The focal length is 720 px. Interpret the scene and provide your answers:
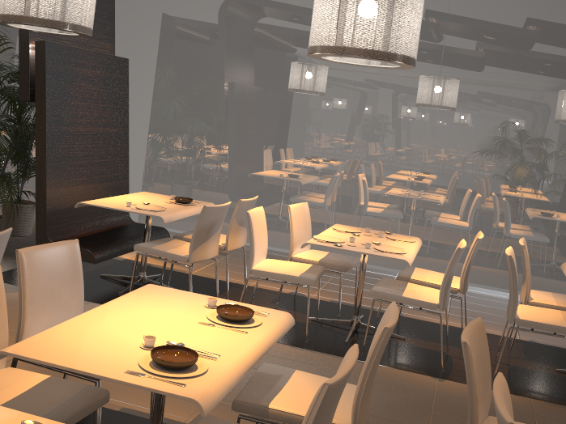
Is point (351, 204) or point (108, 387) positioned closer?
point (108, 387)

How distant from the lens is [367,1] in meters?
3.75

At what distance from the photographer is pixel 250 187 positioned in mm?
8322

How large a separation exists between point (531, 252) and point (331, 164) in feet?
7.54

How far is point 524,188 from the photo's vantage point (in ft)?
24.7

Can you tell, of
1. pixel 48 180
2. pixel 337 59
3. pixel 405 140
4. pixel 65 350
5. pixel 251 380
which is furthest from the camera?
pixel 405 140

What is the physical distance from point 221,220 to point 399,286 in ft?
4.85

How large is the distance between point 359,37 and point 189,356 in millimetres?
2002

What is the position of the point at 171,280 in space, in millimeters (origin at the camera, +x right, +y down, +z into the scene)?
(-1016, 616, 6578)

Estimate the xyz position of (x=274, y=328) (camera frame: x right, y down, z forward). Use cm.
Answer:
(-4, 50, 315)

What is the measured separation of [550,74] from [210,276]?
403 centimetres

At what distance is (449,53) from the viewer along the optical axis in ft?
24.9

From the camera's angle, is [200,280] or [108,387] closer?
[108,387]

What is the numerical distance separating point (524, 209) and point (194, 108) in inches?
152

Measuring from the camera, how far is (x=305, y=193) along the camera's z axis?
8.16 meters

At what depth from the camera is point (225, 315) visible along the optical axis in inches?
122

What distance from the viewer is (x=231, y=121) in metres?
8.30

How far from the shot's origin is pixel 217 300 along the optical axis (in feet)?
11.3

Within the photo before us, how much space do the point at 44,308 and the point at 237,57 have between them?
5302 millimetres

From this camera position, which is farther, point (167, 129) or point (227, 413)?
point (167, 129)

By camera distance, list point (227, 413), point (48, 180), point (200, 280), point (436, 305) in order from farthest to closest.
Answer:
1. point (200, 280)
2. point (48, 180)
3. point (436, 305)
4. point (227, 413)

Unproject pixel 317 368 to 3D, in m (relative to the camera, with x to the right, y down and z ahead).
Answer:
(0.22, 1.02, 4.85)

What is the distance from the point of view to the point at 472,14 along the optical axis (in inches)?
294
